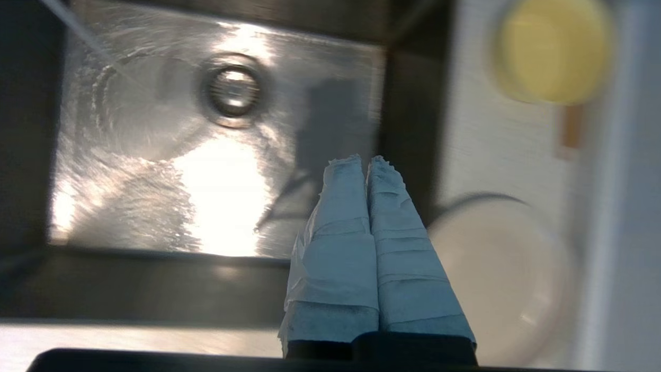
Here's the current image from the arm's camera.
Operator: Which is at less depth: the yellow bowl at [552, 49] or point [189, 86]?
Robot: the yellow bowl at [552, 49]
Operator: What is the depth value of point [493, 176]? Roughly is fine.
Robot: 0.40 m
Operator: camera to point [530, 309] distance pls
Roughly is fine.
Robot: 0.39 m
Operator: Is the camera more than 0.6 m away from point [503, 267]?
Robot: no
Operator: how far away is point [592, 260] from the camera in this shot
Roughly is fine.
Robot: 0.38 m
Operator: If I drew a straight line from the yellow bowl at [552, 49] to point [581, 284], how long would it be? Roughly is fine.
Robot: 0.27 m
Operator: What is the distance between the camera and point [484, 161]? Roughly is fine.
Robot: 0.39 m
